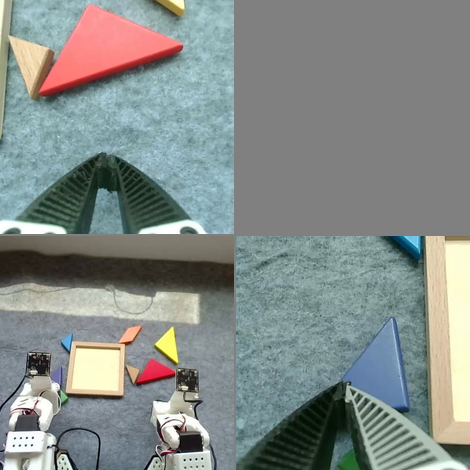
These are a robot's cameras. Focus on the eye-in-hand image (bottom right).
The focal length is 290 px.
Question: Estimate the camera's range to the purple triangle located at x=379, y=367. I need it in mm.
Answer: I'd estimate 135 millimeters.

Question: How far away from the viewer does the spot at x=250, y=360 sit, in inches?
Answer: The camera is 6.1 inches from the spot at x=250, y=360.

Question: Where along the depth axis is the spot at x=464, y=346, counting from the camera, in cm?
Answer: 14.2 centimeters from the camera.

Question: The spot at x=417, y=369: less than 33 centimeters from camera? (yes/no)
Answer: Yes.

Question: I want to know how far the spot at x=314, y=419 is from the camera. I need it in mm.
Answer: It's about 107 millimeters away.

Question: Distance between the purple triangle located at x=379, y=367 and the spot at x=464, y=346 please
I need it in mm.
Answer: approx 44 millimeters

